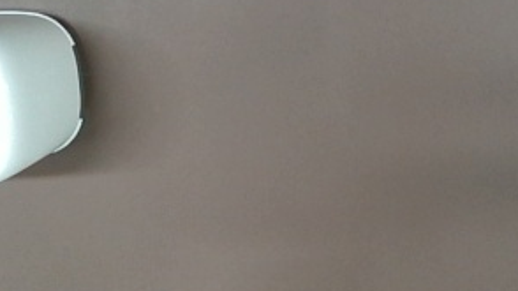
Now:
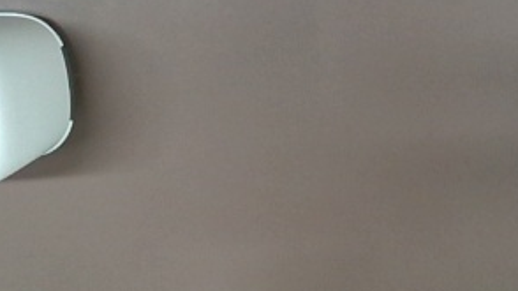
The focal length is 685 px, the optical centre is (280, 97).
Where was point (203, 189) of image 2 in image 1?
[210, 189]
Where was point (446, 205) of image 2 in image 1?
[451, 209]
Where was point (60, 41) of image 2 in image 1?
[72, 40]
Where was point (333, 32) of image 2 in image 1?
[342, 35]
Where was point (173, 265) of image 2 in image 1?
[179, 264]
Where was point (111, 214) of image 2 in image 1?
[118, 213]
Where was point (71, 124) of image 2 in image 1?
[81, 122]
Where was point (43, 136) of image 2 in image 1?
[53, 134]
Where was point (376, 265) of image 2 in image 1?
[380, 267]
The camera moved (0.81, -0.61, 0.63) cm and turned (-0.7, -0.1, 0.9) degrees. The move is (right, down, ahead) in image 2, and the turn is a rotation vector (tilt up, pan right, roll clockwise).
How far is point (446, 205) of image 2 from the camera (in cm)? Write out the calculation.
Same point in image 1: (451, 209)
Lens distortion: small
Without the rotation = (451, 209) rotated by (0.7, 0.1, -0.9) degrees = (454, 198)
Parallax in x = 454 − 446 = 8 px, too small to triangulate
Depth by eye ≈ 65.8 cm
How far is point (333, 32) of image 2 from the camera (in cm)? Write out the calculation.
Same point in image 1: (342, 35)
Lens distortion: small
Without the rotation = (342, 35) rotated by (0.7, 0.1, -0.9) degrees = (342, 26)
Parallax in x = 342 − 333 = 9 px, too small to triangulate
Depth by eye ≈ 63.5 cm
